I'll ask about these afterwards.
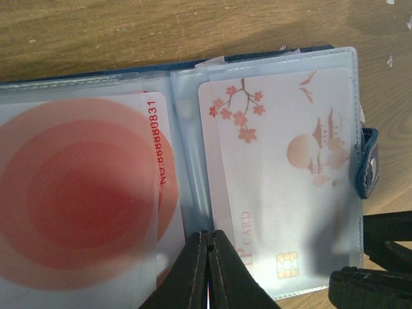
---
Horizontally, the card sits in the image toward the right.
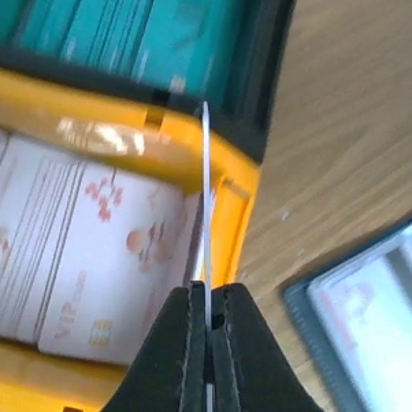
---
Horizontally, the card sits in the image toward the left.
